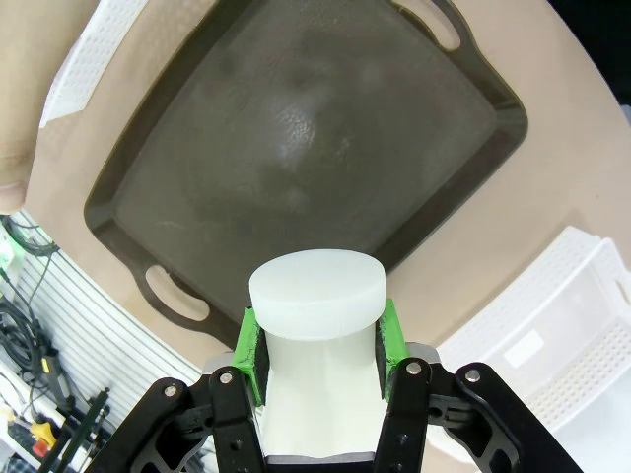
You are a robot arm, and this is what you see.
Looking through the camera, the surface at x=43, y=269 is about 0.56 metres away.
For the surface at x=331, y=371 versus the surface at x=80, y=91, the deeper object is the surface at x=80, y=91.
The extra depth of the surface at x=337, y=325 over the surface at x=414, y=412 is 0.04 metres.
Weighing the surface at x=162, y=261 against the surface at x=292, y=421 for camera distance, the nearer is the surface at x=292, y=421.
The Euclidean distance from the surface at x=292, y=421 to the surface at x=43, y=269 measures 0.68 metres.
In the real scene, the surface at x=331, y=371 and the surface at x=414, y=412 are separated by 0.05 metres, point to point.
